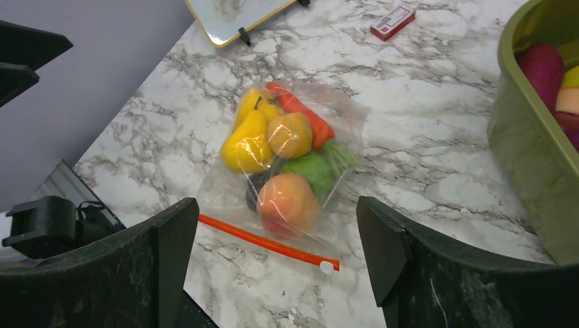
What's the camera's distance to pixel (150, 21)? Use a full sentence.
The estimated depth of pixel (150, 21) from the camera is 0.716 metres.
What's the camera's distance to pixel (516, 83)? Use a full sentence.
The estimated depth of pixel (516, 83) from the camera is 0.243 metres.
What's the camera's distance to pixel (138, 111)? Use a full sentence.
The estimated depth of pixel (138, 111) from the camera is 0.678 metres.
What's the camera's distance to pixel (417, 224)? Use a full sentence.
The estimated depth of pixel (417, 224) from the camera is 0.104 metres.
